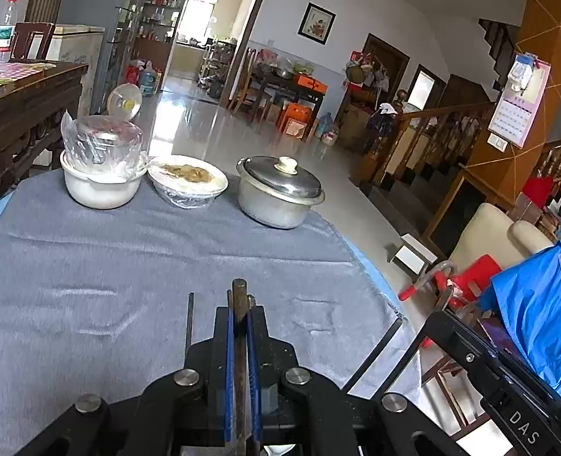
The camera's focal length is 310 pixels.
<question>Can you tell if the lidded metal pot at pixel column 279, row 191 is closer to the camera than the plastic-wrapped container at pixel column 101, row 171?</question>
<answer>Nope</answer>
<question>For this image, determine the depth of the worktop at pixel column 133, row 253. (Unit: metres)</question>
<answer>0.474 m from the camera.</answer>
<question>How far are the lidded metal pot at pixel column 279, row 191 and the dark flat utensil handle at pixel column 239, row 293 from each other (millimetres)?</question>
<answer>548 mm</answer>
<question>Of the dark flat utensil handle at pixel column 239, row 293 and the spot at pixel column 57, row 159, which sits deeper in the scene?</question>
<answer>It's the spot at pixel column 57, row 159.</answer>
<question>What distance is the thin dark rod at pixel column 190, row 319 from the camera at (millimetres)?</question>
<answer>416 mm, roughly.</answer>
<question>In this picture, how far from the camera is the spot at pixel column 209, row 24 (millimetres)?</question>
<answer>It's about 4042 mm away.</answer>
